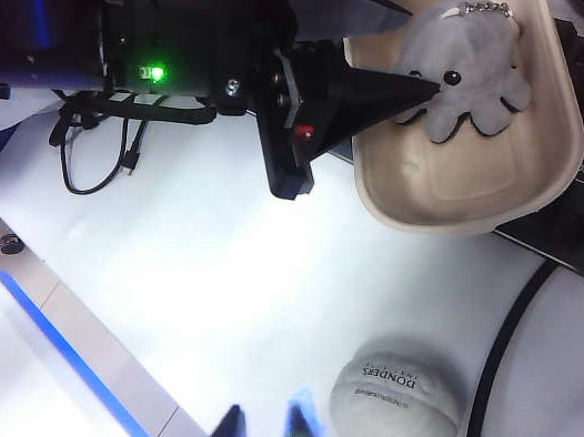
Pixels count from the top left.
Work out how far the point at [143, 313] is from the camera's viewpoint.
Roughly 432 millimeters

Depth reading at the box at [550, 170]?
Roughly 257 millimeters

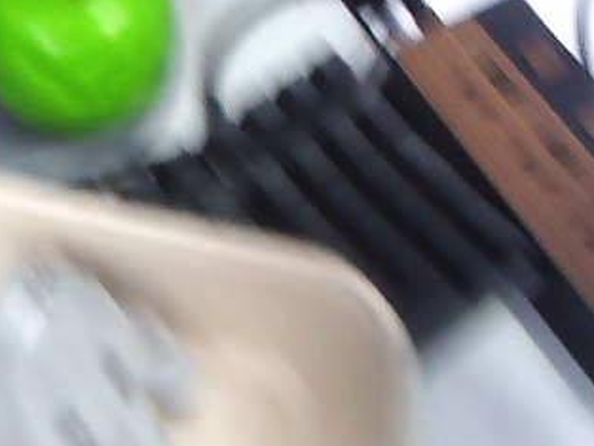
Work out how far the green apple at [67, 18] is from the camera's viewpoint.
Roughly 308 millimeters

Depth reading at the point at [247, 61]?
Roughly 420 millimeters

